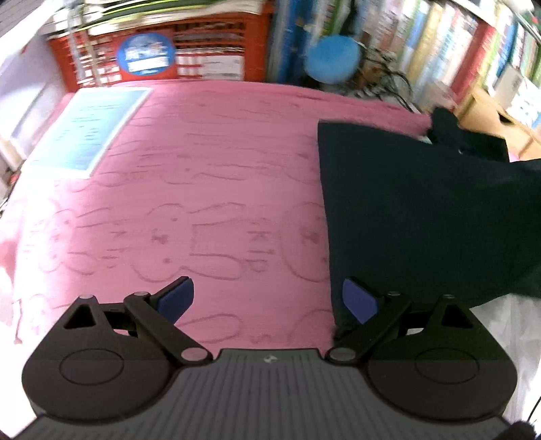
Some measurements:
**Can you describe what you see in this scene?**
A dark piece of fabric lies partly over a pink surface with faint printed patterns, with the black gripper's two fingers in front of it. Along the far edge there are a red-orange basket or crate and a row of colourful items that look like books. A pale blue sheet-like item sits at the upper left.

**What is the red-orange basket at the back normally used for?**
Holding or storing things

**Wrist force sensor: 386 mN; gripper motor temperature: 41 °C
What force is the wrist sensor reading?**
The wrist force sensor reads 386 mN.

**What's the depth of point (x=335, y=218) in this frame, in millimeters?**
about 211 millimeters

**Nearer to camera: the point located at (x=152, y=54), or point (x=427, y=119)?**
the point located at (x=152, y=54)

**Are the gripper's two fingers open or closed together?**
Open

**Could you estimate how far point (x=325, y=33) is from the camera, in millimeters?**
about 267 millimeters

